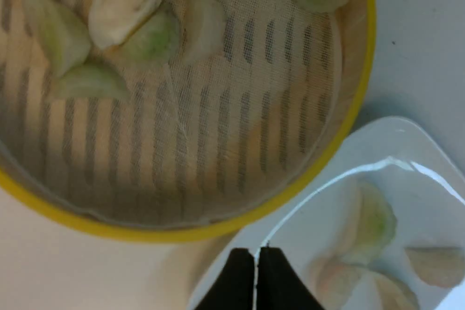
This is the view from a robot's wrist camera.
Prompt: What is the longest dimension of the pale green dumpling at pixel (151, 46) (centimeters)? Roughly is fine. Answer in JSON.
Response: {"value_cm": 4}

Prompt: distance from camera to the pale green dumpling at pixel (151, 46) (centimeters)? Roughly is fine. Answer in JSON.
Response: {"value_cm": 26}

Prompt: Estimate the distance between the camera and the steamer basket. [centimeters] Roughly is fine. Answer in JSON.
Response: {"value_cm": 27}

